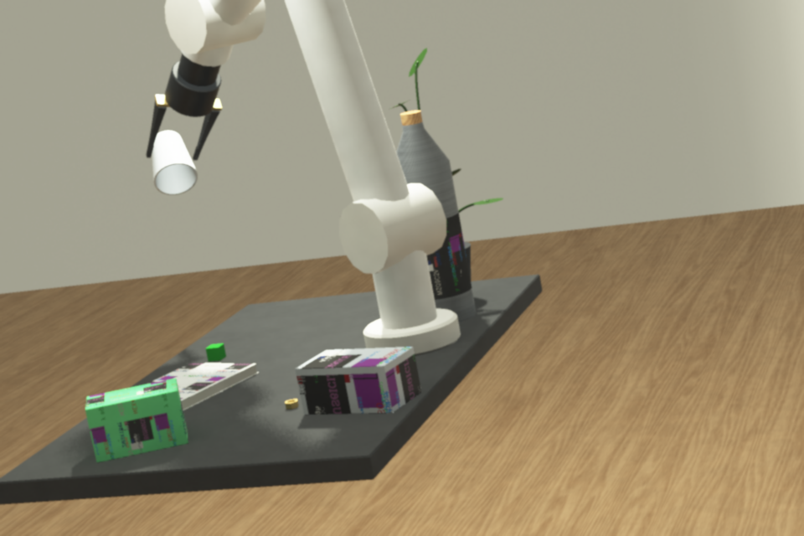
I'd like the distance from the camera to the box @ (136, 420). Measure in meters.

2.30 m

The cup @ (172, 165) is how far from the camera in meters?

2.96 m

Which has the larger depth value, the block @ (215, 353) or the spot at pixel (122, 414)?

the block @ (215, 353)

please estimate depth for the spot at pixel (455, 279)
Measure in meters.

2.67 m

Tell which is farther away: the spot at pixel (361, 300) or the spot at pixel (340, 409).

the spot at pixel (361, 300)

